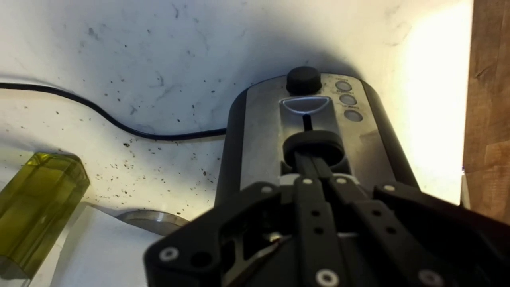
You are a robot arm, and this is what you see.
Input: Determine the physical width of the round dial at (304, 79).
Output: The round dial at (304, 79): about 2.7 cm.
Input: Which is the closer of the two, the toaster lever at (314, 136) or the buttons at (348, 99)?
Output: The toaster lever is closer.
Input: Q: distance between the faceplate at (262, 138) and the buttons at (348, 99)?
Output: They're about 7.8 cm apart.
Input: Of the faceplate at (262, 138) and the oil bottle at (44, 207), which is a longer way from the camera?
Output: The oil bottle is further.
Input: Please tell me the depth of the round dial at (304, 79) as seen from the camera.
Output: Looks like 23.2 cm.
